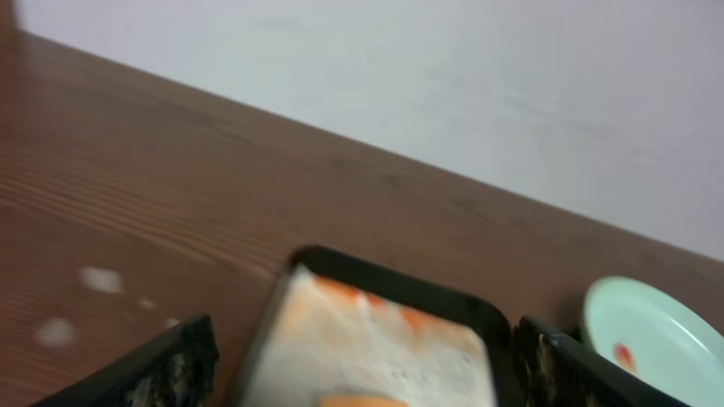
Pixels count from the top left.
The depth of the point at (501, 323) is 30.3 cm.
The distance between the camera and the point at (385, 357) comes out to 26.9 cm.
Out of the point at (255, 200) and the point at (417, 135), the one further from the camera is the point at (417, 135).
The depth of the point at (122, 76) is 53.6 cm.
